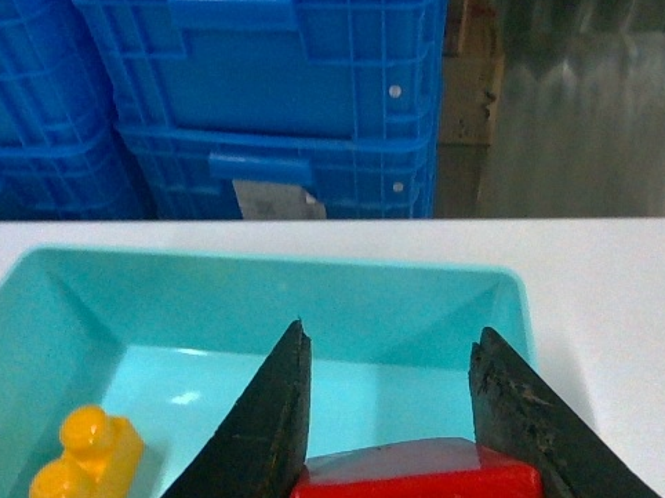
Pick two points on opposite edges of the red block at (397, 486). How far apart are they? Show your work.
Actual size ~ 3.2 cm
Opposite edges: (295, 486), (541, 486)
Size in pixels = 541 - 295 = 246 px
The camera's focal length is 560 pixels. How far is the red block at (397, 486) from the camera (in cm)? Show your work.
Distance = focal length * actual size / size in pixels = 560 * 3.2 / 246 = 7.3 cm
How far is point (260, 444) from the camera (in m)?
0.069
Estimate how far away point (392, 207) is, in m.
0.565
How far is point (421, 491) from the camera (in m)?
0.068
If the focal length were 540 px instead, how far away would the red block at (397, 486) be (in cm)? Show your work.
Distance = focal length * actual size / size in pixels = 540 * 3.2 / 246 = 7.0 cm
